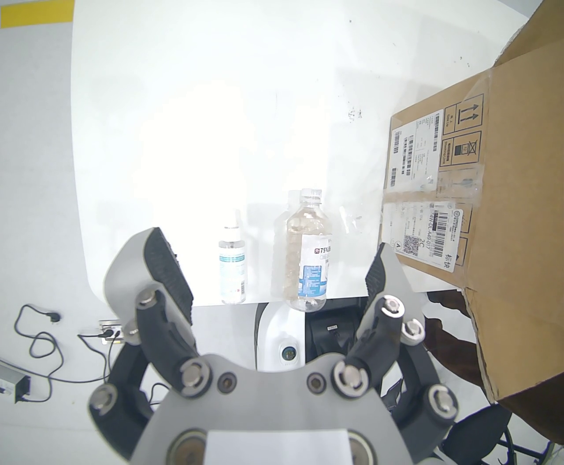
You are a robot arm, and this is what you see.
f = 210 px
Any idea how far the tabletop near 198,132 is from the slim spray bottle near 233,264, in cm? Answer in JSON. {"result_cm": 19.6}
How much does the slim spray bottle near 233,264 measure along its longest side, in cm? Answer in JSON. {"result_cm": 11.6}
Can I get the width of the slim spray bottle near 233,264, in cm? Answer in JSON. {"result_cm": 3.8}
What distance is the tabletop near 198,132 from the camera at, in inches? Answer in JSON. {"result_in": 11.7}
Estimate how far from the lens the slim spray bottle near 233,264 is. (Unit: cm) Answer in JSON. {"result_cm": 30.3}
